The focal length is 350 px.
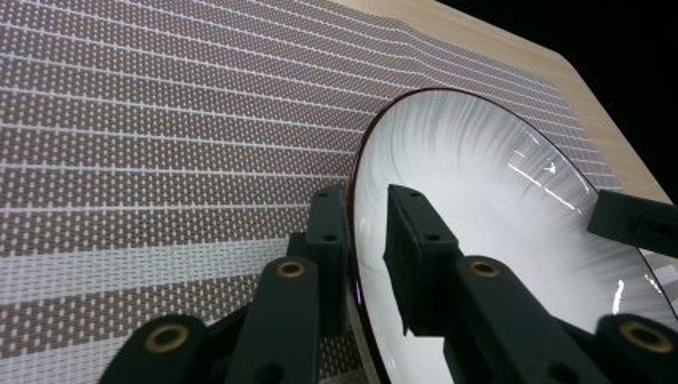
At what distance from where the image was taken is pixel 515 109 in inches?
10.87

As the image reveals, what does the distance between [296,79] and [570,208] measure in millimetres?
163

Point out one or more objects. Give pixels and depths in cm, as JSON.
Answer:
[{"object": "white bowl", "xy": [512, 216], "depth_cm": 18.9}]

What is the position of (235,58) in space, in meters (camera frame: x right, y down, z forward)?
(-0.045, -0.058, 0.150)

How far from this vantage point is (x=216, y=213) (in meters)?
0.113

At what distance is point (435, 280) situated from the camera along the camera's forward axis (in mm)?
73

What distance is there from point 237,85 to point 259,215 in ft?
0.193

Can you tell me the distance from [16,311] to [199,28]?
12.0cm

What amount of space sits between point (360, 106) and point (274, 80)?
4.6cm

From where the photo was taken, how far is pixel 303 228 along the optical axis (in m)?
0.126

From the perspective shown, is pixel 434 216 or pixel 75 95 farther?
pixel 75 95

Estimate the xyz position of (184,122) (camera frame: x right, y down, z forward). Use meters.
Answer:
(-0.055, -0.025, 0.123)

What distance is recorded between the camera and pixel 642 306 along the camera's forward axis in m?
0.170

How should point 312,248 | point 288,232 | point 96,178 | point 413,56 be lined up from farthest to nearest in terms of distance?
point 413,56, point 288,232, point 96,178, point 312,248

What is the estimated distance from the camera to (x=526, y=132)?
0.189 m

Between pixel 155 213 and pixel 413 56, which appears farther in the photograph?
pixel 413 56

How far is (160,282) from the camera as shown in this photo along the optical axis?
95mm

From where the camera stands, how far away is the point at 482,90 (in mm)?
261
